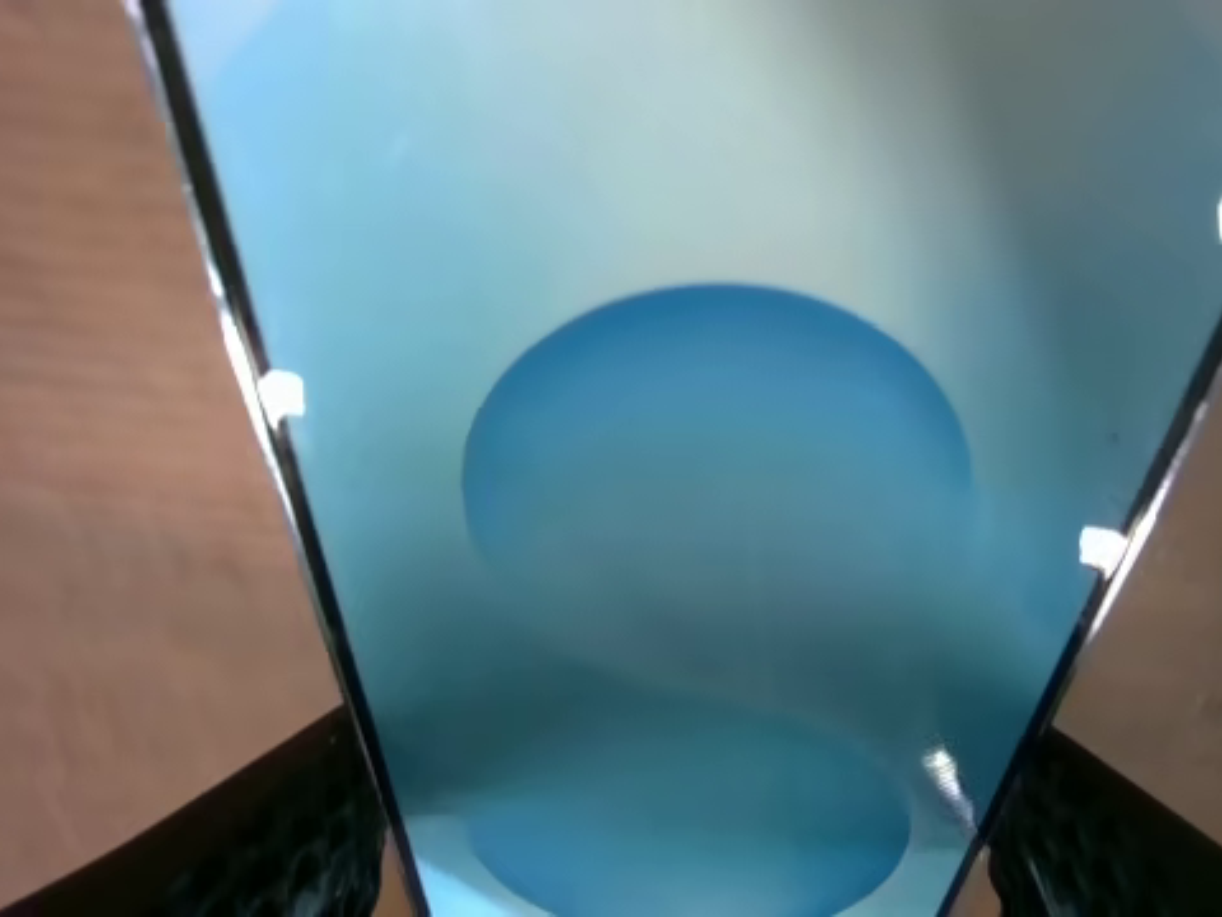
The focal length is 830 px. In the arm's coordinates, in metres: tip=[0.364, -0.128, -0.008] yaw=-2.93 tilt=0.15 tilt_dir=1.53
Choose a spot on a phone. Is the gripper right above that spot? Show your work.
Phone: pixel (737, 291)
Spot straight below the gripper: (689, 753)
Offset right in the picture: about 0.003 m
Offset up in the picture: about 0.060 m
Picture right, in the arm's axes = (cos(yaw), sin(yaw)) = (cos(-2.93), sin(-2.93)) = (-0.978, -0.210)
Picture up, in the arm's axes = (-sin(yaw), cos(yaw)) = (0.210, -0.978)
Move = offset right * picture right + offset up * picture up = 0.003 * (-0.978, -0.210) + 0.060 * (0.210, -0.978) = (0.010, -0.059) m
New position = tip + move = (0.364, -0.128) + (0.010, -0.059) = (0.374, -0.187) m
Distance to move = sqrt(0.010^2 + (-0.059)^2) = 0.060 m
Lined up (within 0.02 m)? 0.060 >= 0.02, so no
